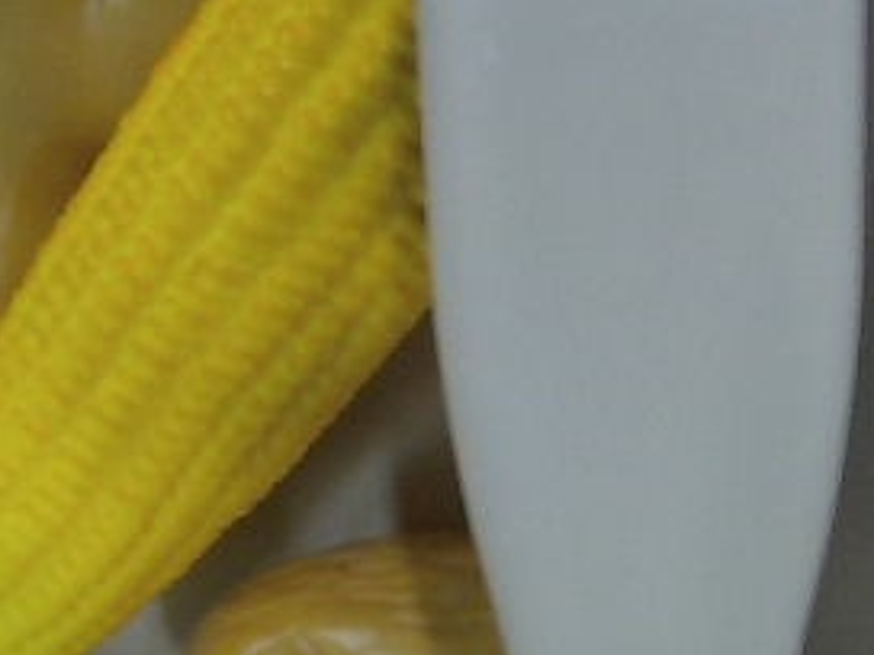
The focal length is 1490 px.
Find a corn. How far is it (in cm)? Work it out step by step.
Location: (232, 274)
Endpoints: (65, 217), (347, 396)
Size in the image = √((347 − 65)² + (396 − 217)²) = 334 px
Actual size ≈ 4.6 cm
Depth = focal length × actual size / size in the image = 1490 × 4.6 / 334 = 20.5 cm
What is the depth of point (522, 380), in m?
0.116
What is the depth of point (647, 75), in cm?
11.1
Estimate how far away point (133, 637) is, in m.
0.256
